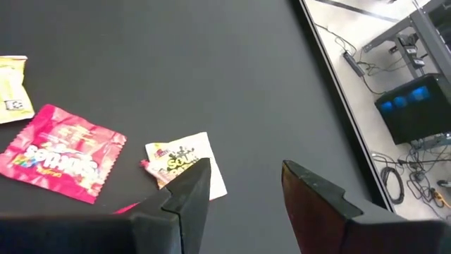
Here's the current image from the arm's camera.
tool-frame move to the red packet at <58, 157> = 16.9 cm left, 4.5 cm down, 9.3 cm forward
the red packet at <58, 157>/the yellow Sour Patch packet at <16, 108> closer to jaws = red packet
